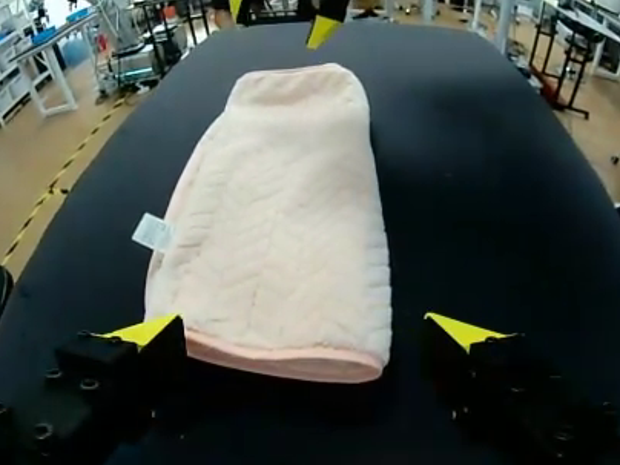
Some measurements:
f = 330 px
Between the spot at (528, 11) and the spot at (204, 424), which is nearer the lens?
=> That's the spot at (204, 424).
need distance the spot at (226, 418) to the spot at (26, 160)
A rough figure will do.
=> approx 258 centimeters
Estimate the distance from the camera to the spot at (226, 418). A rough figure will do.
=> Its depth is about 18 centimeters.
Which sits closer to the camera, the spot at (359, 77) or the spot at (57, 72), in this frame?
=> The spot at (359, 77) is nearer.
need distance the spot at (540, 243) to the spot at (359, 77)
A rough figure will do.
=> Estimated: 34 centimeters.
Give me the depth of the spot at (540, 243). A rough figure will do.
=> It's 25 centimeters away.
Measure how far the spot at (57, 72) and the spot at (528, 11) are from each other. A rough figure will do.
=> It's about 527 centimeters.
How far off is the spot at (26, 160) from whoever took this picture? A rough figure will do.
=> Somewhere near 167 centimeters.
